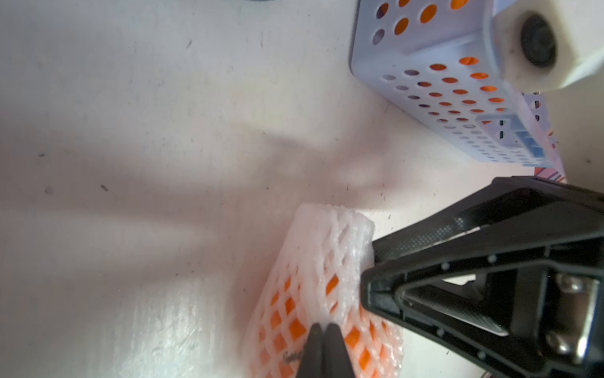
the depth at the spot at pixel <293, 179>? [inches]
That's 5.5 in.
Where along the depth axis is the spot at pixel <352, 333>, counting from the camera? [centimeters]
The camera is 10.6 cm from the spot at pixel <352, 333>.
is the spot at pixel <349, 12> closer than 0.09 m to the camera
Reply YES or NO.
NO
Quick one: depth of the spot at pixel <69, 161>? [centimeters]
Estimated at 8.8 cm.
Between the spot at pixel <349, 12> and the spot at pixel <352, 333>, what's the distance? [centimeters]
About 16.4 cm.
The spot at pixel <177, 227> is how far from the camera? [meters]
About 0.109 m.
